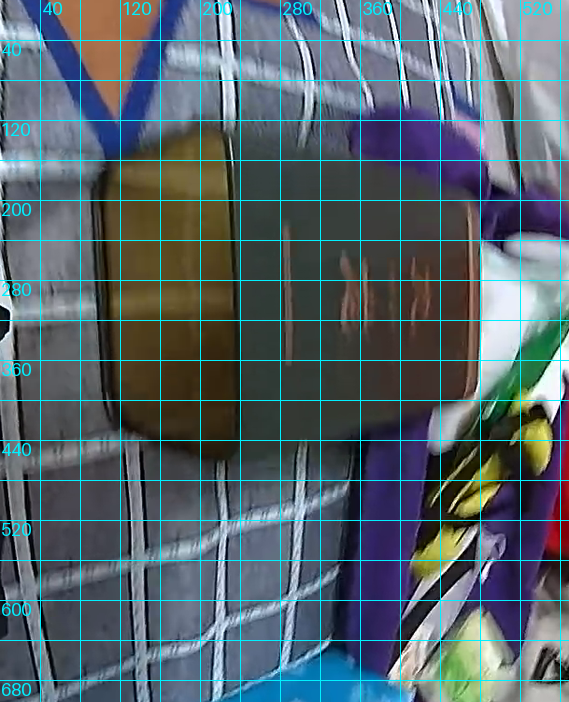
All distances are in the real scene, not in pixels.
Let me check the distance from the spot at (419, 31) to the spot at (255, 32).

Close to 13.5 cm.

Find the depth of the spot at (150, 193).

14.1 cm from the camera.

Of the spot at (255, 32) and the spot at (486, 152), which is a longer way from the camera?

The spot at (486, 152) lies farther out.

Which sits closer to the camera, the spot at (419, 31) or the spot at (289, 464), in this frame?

The spot at (289, 464), by the look of it.

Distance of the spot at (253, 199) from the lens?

Maybe 12.3 cm.

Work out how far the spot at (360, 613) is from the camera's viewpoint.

That's 24.9 cm.

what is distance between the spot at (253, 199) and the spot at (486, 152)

Around 27.0 cm.

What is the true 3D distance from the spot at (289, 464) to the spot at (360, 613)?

They're about 8.6 cm apart.

